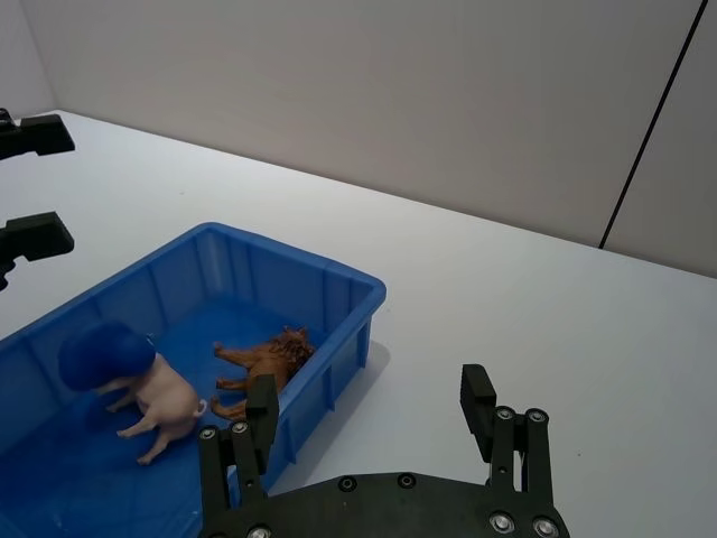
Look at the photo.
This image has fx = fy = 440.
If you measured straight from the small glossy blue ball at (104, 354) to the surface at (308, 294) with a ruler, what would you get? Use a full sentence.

Between the small glossy blue ball at (104, 354) and the surface at (308, 294), the distance is 152 mm.

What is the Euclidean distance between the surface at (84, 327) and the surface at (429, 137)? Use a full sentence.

The actual distance between the surface at (84, 327) and the surface at (429, 137) is close to 420 mm.

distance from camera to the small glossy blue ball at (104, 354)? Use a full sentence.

The depth at the small glossy blue ball at (104, 354) is 269 mm.

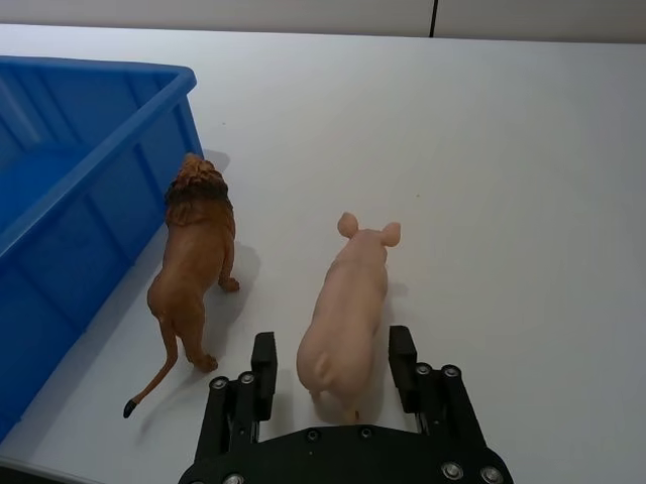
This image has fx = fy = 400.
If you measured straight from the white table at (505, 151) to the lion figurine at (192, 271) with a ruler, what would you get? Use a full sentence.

Between the white table at (505, 151) and the lion figurine at (192, 271), the distance is 252 mm.

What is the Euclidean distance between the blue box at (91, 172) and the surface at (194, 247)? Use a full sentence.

The actual distance between the blue box at (91, 172) and the surface at (194, 247) is close to 67 mm.

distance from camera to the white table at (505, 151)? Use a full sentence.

The depth at the white table at (505, 151) is 305 mm.

